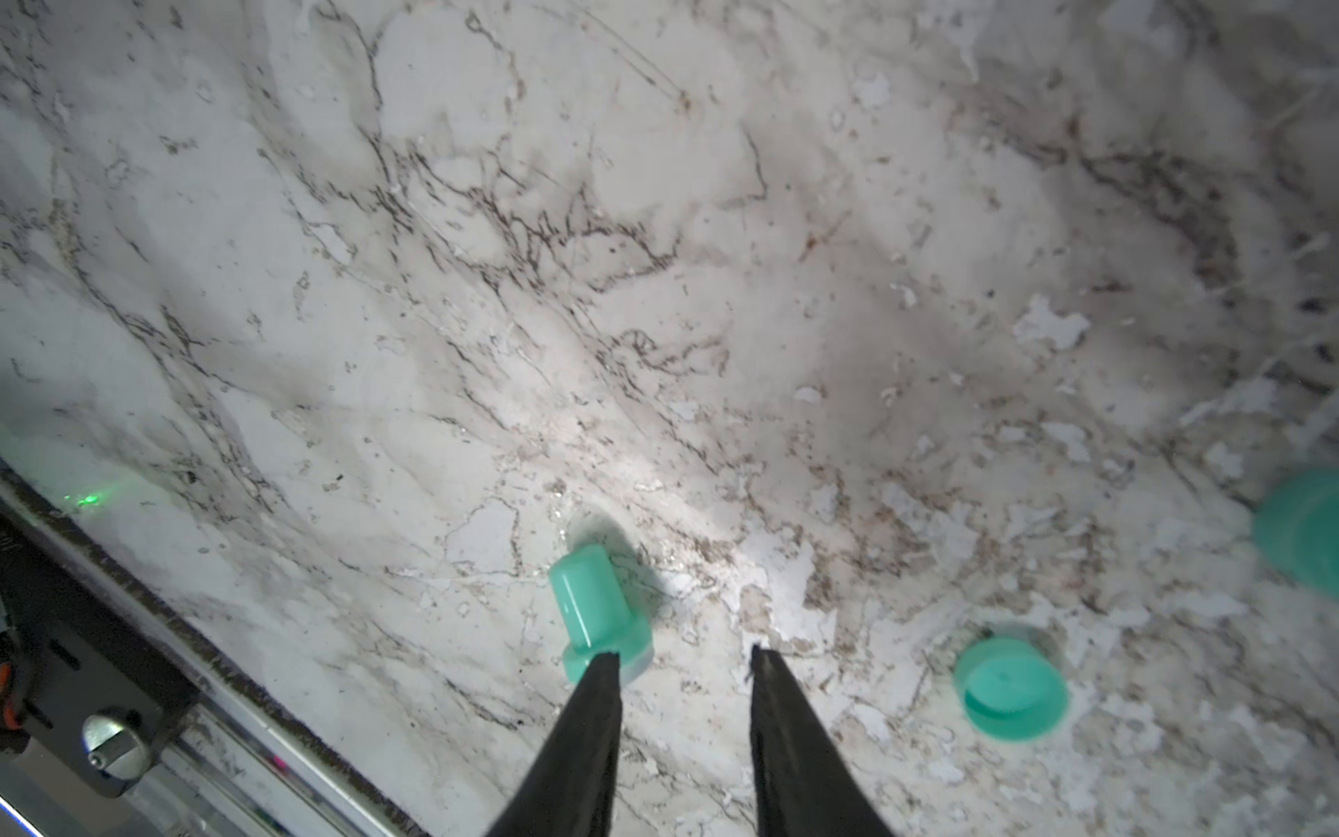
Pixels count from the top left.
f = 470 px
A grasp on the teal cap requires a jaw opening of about 1.0 inches.
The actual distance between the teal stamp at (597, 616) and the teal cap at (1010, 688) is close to 4.6 inches.
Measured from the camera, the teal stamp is 5.1 inches away.
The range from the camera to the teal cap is 5.1 inches.
